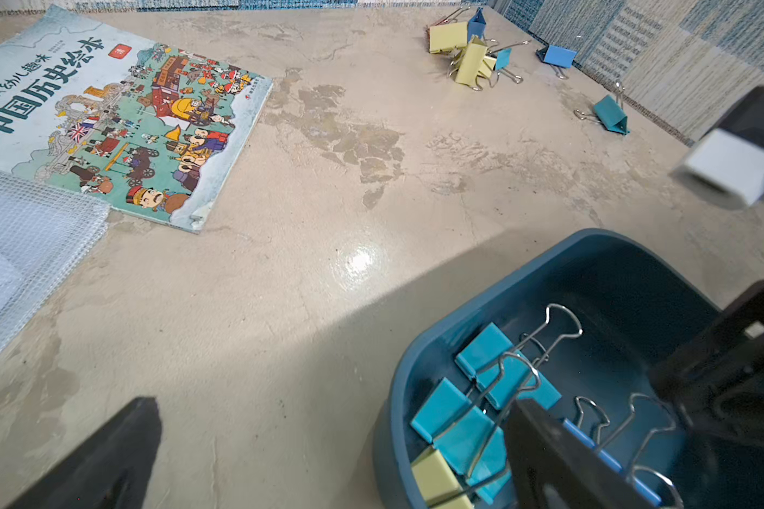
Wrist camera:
Aligning the TCP with the dark teal storage box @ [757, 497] requires a shift to the right.
The forward distance from the fingertips along the tool axis to the dark teal storage box is 4.9 cm.
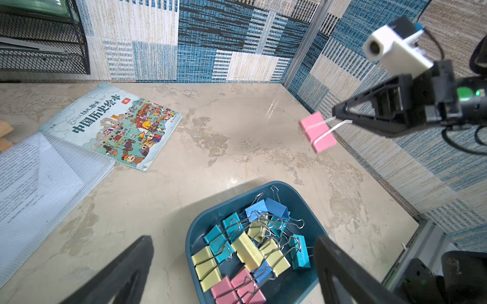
Aligning the TCP with the yellow clip @ [249, 254] requires a shift to the right.
The forward distance from the fingertips along the tool axis to the blue clip @ [300, 258] is 13.3 cm.
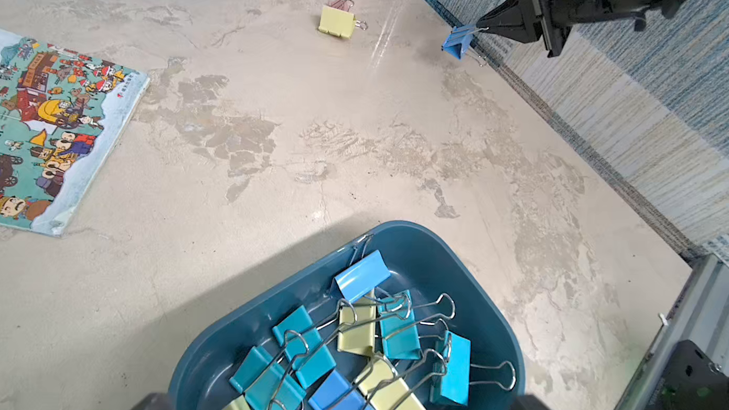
Aligning the TCP with the blue clip @ [358, 280] requires a shift to the right.
The forward distance from the fingertips along the tool axis to the blue clip @ [358, 280] is 18.3 cm.
